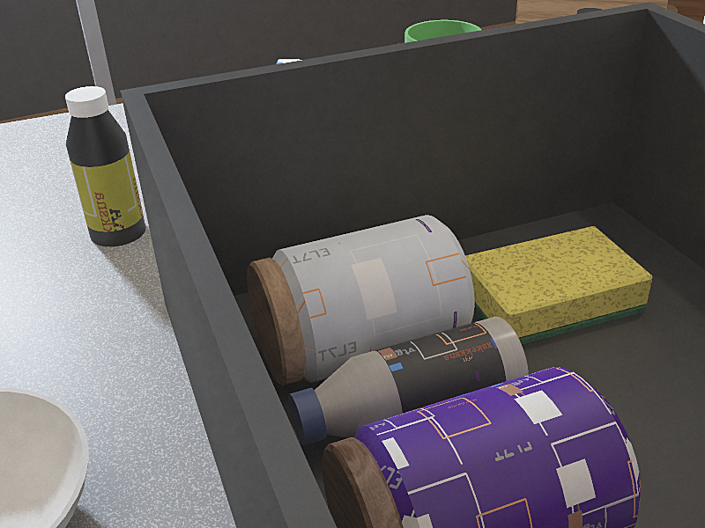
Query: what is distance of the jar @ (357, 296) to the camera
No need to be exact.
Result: around 469 mm
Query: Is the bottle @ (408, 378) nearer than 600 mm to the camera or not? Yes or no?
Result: yes
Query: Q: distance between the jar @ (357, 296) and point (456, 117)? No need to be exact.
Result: around 186 mm
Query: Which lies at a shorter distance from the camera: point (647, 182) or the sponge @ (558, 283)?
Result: the sponge @ (558, 283)
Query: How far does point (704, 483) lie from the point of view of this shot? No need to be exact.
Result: around 437 mm
